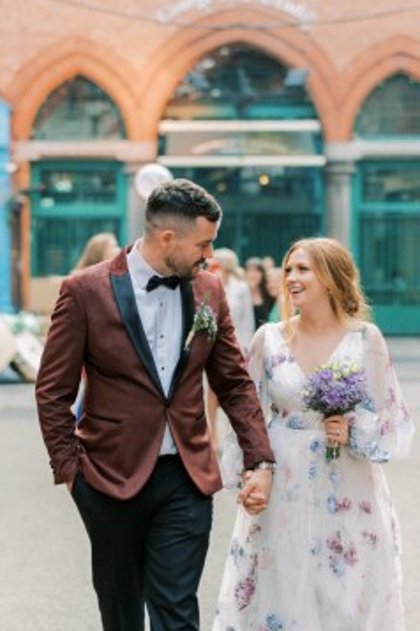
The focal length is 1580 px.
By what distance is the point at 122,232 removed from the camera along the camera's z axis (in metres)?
30.1

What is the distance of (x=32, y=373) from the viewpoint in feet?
68.6

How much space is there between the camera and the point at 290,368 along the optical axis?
18.5 ft

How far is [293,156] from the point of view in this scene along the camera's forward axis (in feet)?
96.7

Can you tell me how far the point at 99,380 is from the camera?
5.05 m

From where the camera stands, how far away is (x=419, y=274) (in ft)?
98.3

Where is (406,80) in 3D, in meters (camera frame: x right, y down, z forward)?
(3.74, -4.46, 29.90)

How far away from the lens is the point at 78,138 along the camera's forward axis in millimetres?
30111

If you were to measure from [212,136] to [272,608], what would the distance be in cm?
2468

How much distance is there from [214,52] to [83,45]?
97.5 inches

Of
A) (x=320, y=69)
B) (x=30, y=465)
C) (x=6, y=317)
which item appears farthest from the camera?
(x=320, y=69)

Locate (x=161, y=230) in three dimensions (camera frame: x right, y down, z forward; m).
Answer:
(-0.15, -0.27, 4.95)

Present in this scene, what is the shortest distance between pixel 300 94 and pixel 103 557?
2529cm

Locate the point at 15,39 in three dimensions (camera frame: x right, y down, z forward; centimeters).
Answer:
(-370, -522, 2996)

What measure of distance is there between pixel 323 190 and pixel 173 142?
298cm

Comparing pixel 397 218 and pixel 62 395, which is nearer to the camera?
pixel 62 395

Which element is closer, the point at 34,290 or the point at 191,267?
the point at 191,267

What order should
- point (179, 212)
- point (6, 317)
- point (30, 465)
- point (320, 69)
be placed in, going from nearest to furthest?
1. point (179, 212)
2. point (30, 465)
3. point (6, 317)
4. point (320, 69)

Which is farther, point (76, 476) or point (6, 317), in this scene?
point (6, 317)

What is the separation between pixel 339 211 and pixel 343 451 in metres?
24.2

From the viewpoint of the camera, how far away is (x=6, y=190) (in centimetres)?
2982

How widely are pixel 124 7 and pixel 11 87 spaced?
2.62 meters

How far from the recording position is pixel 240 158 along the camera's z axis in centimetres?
2953
